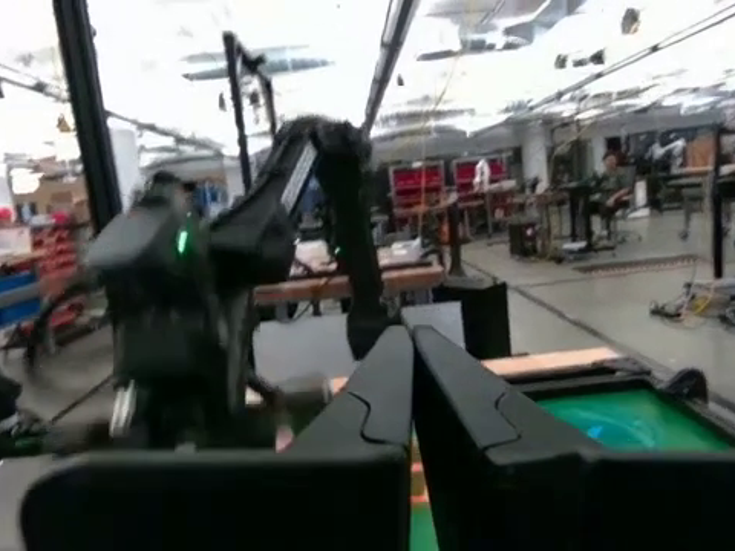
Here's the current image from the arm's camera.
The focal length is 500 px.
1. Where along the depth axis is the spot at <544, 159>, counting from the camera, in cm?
Around 568.4 centimeters
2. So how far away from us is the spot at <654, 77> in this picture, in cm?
Around 532.7 centimeters
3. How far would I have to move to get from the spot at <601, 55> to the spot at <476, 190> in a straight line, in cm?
Around 191.2 centimeters
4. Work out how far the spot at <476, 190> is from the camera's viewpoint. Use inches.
Around 224.2 inches
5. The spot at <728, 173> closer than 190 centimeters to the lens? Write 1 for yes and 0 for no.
0
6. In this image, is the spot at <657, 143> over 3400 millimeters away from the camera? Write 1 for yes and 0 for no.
1
